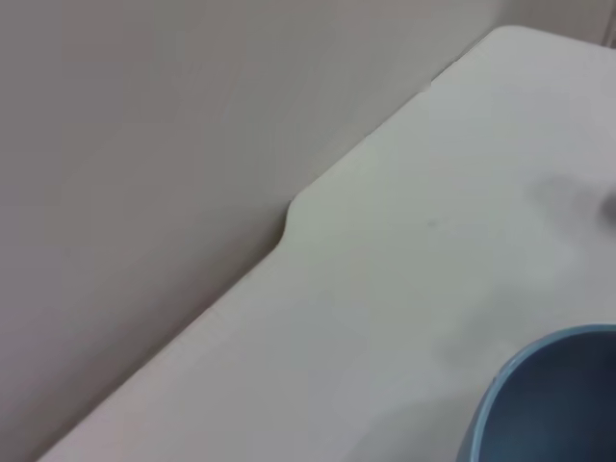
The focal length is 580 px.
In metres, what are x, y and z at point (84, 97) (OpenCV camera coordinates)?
(-0.096, -0.060, 0.262)

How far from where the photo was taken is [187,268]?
1.232 ft

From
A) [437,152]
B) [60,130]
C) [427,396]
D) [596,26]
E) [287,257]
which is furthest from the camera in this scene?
[596,26]

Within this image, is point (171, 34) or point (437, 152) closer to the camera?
point (171, 34)

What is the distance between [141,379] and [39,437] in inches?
2.49

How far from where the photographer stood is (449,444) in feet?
1.004

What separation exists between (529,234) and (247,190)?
20.0 centimetres

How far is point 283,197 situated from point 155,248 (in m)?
0.121

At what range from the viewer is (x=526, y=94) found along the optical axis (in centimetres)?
55.0

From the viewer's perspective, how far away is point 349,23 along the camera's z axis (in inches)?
16.09

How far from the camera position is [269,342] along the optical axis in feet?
1.164

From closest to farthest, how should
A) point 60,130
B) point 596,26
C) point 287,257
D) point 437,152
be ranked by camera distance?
point 60,130 → point 287,257 → point 437,152 → point 596,26

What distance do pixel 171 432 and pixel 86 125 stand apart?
165mm

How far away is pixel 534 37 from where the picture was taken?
63.3 cm

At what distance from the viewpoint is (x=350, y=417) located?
31.8 centimetres

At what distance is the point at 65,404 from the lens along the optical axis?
33.9 centimetres

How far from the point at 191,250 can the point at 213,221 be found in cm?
2.3

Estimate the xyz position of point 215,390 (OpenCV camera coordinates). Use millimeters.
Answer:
(-49, 89, 332)

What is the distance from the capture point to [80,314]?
12.52 inches

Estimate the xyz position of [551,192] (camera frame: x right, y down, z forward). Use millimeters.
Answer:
(189, -31, 447)

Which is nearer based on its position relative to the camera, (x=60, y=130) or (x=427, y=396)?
(x=60, y=130)

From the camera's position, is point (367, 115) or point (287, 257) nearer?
point (287, 257)

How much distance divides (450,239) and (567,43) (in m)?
0.338
